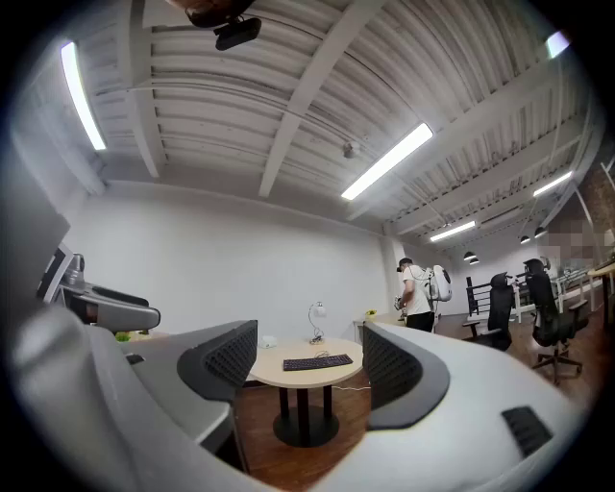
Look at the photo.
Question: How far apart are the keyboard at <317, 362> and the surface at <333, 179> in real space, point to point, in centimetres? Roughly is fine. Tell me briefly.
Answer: 242cm or so.

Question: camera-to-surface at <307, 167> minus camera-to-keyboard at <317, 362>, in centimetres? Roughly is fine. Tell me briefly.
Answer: Roughly 123cm farther from the camera.

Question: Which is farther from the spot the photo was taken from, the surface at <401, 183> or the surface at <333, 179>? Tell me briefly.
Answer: The surface at <333, 179> lies farther out.

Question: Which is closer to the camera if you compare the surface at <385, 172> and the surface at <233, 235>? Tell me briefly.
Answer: the surface at <385, 172>

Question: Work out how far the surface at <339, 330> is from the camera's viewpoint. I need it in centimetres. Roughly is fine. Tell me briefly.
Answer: Roughly 222cm from the viewpoint.

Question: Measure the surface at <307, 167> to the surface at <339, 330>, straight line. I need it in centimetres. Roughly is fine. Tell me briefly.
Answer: Looks like 266cm.

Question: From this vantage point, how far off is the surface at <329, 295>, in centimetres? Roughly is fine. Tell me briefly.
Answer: Approximately 232cm.

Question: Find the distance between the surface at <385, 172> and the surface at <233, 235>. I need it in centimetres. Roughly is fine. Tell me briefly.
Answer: I get 204cm.

